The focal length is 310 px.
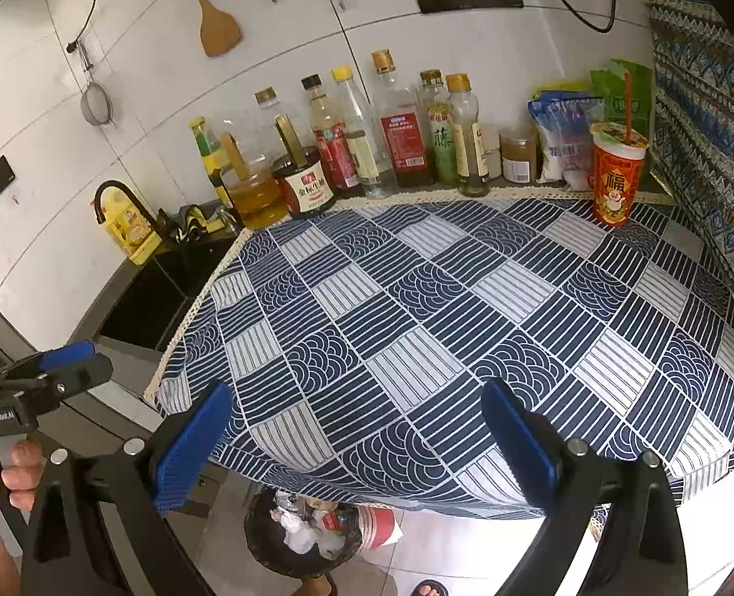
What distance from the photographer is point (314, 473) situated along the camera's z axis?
0.268 meters

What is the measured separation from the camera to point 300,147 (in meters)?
0.472

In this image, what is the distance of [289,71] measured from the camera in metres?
0.449

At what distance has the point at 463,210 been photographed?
452 millimetres

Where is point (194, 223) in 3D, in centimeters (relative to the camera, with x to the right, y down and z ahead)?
(-44.2, -19.3, 68.7)

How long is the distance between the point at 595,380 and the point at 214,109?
31.52 inches

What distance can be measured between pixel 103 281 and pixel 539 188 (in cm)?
110.3

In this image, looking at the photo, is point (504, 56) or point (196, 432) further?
point (504, 56)

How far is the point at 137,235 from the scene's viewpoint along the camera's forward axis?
0.713 meters

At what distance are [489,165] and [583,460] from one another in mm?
503

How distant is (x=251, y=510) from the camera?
521 mm

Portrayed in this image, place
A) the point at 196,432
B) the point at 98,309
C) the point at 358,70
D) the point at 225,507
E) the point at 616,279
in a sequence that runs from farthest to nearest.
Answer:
the point at 225,507 → the point at 98,309 → the point at 358,70 → the point at 616,279 → the point at 196,432

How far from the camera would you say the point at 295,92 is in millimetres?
482

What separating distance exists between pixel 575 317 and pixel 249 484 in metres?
1.305

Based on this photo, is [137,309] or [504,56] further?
[137,309]

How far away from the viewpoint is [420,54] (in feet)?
1.269

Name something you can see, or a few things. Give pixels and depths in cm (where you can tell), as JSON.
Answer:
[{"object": "black trash bin", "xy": [303, 537], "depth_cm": 51.3}, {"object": "red paper cup", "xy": [615, 185]}, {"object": "blue patterned tablecloth", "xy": [458, 316], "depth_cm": 32.8}]

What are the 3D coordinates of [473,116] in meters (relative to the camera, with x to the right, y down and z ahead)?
(0.159, -0.265, 0.377)
